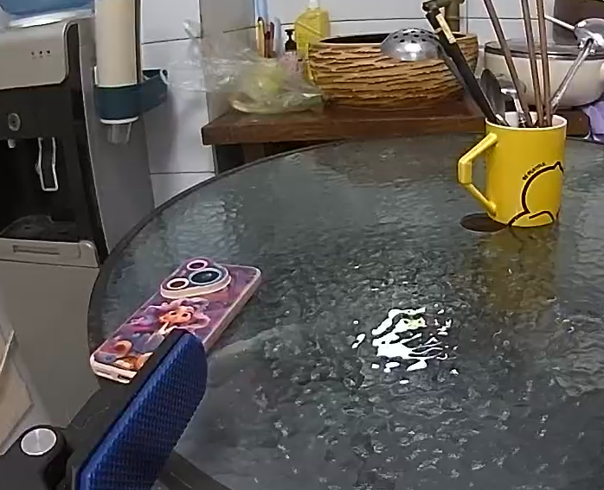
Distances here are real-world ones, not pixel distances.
The distance of the spot at pixel (510,209) from the spot at pixel (218,96) is about 81.0 cm.
The spot at pixel (31,404) is at a depth of 119.0 cm.
Relative to the camera, the spot at pixel (447,10) sits at a depth of 122.0 cm.
The camera sees the spot at pixel (218,96) at a depth of 114.5 cm.
The spot at pixel (586,467) has a depth from the camera of 23.3 cm.
